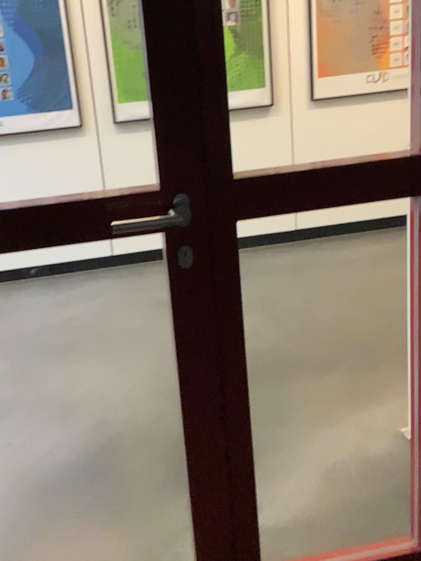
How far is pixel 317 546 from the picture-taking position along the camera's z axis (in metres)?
2.08

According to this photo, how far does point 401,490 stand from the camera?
2.25 meters

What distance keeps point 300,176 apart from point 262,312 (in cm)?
214

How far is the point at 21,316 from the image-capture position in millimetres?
3786

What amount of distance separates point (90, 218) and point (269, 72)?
9.57 feet

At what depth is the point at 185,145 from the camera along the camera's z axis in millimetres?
1419

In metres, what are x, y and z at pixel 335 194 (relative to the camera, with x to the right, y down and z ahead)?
(0.26, -0.18, 1.53)

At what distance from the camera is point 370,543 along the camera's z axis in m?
2.08

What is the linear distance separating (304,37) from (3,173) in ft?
6.02

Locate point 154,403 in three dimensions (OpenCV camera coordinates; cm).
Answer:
(-22, 48, 289)

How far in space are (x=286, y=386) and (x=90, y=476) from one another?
0.87 metres

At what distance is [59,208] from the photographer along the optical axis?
1424 mm

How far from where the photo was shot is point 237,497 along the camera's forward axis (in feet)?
5.67

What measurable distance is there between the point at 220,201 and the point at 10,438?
62.6 inches

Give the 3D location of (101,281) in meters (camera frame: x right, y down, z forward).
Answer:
(-0.62, 0.00, 4.17)

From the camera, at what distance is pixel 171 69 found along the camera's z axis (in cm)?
136

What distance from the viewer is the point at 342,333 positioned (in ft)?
10.9

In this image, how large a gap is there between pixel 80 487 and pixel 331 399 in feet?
3.22
